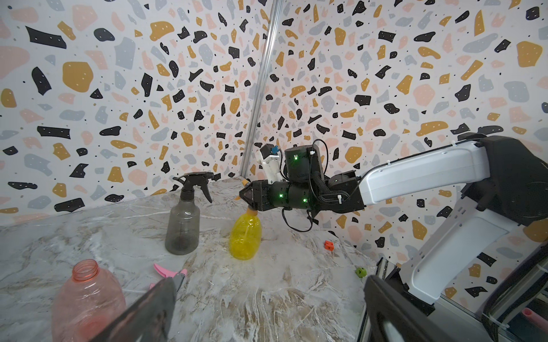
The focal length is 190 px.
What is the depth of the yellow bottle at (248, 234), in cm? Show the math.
Physical size ≈ 8.1 cm
Edges: (232, 229), (260, 239)
Size in pixels = √((260 − 232)² + (239 − 229)²) = 30 px
Distance from the camera = focal length × physical size ÷ size in pixels = 190 × 8.1 ÷ 30 = 51.3 cm
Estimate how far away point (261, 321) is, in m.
0.399
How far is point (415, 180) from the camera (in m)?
0.327
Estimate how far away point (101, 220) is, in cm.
50.8
